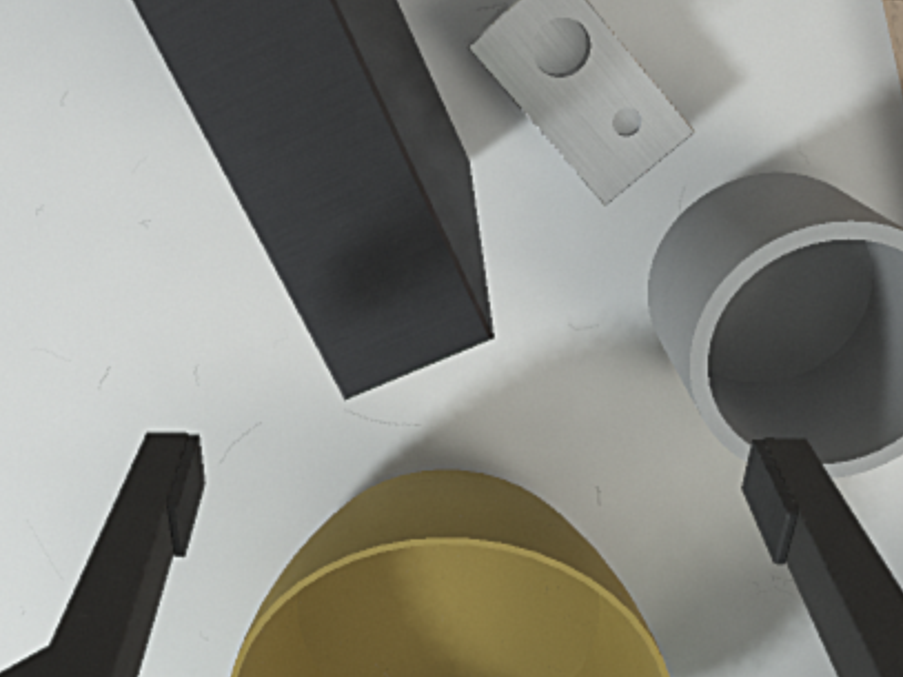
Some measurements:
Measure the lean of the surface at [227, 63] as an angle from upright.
about 90°
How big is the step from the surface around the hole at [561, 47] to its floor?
about 8 mm
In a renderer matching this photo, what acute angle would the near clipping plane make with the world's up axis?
about 68°
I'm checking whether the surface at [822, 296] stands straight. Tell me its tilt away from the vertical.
about 90°
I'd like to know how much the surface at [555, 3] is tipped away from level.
about 0°
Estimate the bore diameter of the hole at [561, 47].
about 16 mm
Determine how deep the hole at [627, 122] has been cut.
about 3 mm
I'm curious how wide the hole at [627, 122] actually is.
about 8 mm
